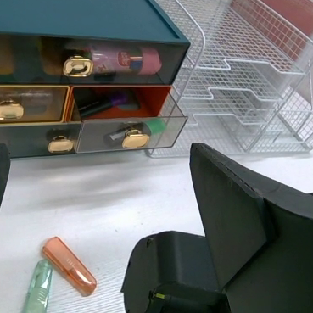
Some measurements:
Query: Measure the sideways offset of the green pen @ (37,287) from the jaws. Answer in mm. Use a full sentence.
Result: The lateral offset of the green pen @ (37,287) from the gripper fingertips is 80 millimetres to the left.
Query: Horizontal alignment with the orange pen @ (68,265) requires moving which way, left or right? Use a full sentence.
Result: Relative to the end effector, the orange pen @ (68,265) falls on the left.
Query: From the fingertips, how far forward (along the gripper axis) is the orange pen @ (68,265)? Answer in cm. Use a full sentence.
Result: The approach depth from the fingertips to the orange pen @ (68,265) is about 3.3 centimetres.
